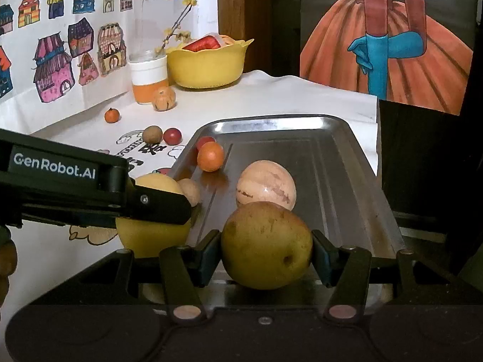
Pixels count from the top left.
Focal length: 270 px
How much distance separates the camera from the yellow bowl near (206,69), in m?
0.507 m
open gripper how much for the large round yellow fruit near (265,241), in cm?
4.3 cm
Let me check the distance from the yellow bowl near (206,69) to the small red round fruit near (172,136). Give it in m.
0.239 m
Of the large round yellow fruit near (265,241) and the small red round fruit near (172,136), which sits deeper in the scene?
the small red round fruit
